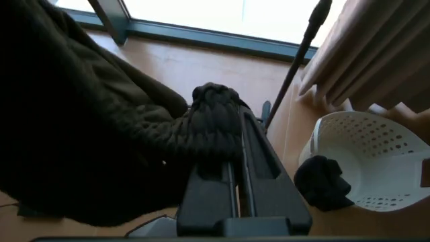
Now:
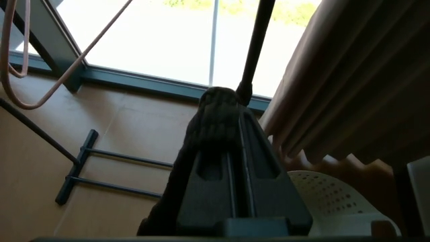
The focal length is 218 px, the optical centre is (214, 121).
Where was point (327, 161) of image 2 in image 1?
[373, 110]
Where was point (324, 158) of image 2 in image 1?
[371, 107]
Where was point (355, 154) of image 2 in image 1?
[405, 103]
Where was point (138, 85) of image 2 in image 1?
[180, 36]
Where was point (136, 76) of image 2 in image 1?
[177, 27]
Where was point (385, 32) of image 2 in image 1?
out of view
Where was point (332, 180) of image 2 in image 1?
[383, 121]
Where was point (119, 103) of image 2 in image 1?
[163, 54]
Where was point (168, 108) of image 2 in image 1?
[210, 58]
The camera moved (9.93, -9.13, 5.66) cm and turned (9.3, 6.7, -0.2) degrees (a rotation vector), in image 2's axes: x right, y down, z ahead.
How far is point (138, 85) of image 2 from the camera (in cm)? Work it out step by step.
In image 1: (180, 36)
Lens distortion: small
Corrected for the turn = (180, 36) rotated by (-9.3, -6.7, 0.2) degrees = (156, 73)
Shift in x = 156 - 138 = 18 px
Pixels from centre = 156 - 214 = -58 px
Depth = (focal length * move right - pixels from centre * move ahead) / shift = (218 * 9.93 - (-58) * 5.66) / 18 = (2164.74 - (-328.28)) / 18 = 2493.02 / 18 = 138.5 cm
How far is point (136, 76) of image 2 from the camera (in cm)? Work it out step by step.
In image 1: (177, 27)
Lens distortion: small
Corrected for the turn = (177, 27) rotated by (-9.3, -6.7, 0.2) degrees = (153, 65)
Shift in x = 153 - 136 = 17 px
Pixels from centre = 153 - 214 = -61 px
Depth = (focal length * move right - pixels from centre * move ahead) / shift = (218 * 9.93 - (-61) * 5.66) / 17 = (2164.74 - (-345.26)) / 17 = 2510 / 17 = 147.6 cm
